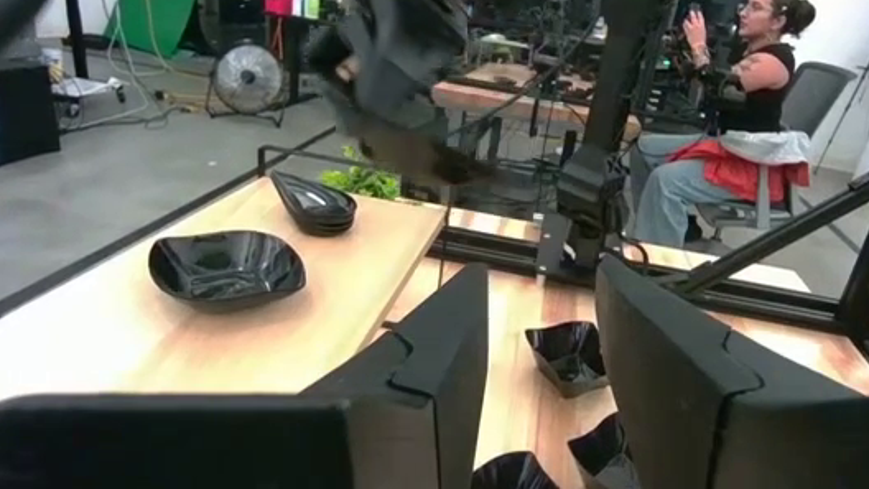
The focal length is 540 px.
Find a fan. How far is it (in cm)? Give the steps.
Location: (247, 76)
Edge pixels: (212, 79), (284, 76)
Size in pixels = √((284 - 212)² + (79 - 76)²) = 72 px
Actual size ≈ 49.1 cm
Depth = focal length × actual size / size in pixels = 540 × 49.1 / 72 = 368.2 cm
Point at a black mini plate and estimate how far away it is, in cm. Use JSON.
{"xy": [224, 272], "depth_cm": 34.4}
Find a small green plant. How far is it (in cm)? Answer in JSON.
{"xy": [359, 181], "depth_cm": 58.3}
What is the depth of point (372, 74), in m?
0.314
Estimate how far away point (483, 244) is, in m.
0.794
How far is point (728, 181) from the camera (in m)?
1.974
